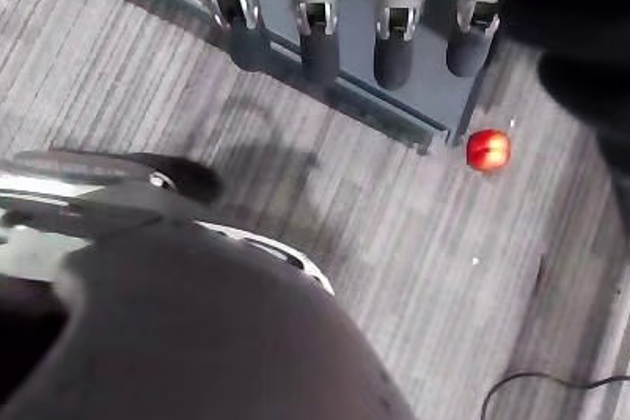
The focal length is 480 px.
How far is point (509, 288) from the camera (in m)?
0.712
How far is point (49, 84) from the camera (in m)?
0.501
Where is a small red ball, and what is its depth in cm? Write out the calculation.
Pixel: (487, 145)
Edges: (467, 151), (509, 151)
Apparent size = 509 − 467 = 42 px
True size ≈ 5.7 cm
Depth = focal length × true size / apparent size = 480 × 5.7 / 42 = 65.1 cm
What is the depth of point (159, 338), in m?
0.119
